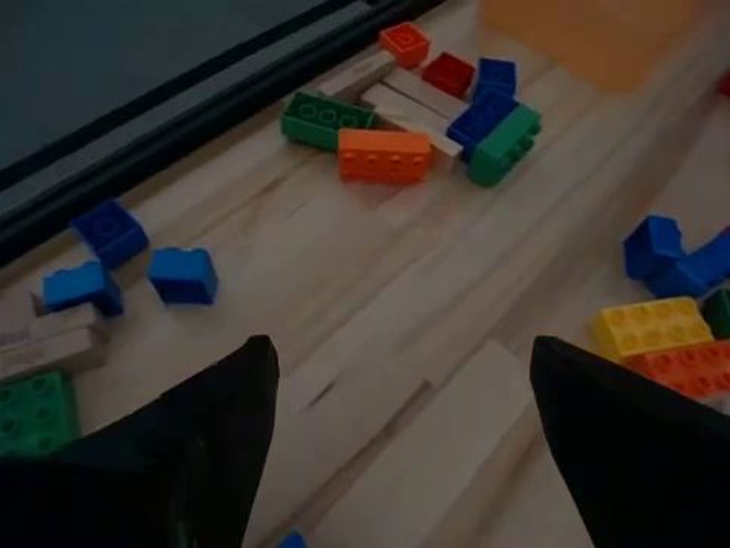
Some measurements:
If the screen darkens row by row starting at the bottom, which of the green brick at 318,116 or the yellow brick at 662,324 goes dark first? Answer: the yellow brick
If this image were projected onto a see-through screen, is the small blue brick at 183,276 on the left or right for viewers on the projector's side? Answer: left
If we want the green brick at 318,116 and the small blue brick at 183,276 less likely to touch, which way should the small blue brick at 183,276 be nudged sideways in the picture, right or left? Answer: left
If the yellow brick at 662,324 were pushed directly away from the centre of the photo, which way would it move in the image, right or left? Answer: right
Suppose the green brick at 318,116 gets packed so it sits right over the yellow brick at 662,324. In the photo, does the green brick at 318,116 move left or right? Answer: right
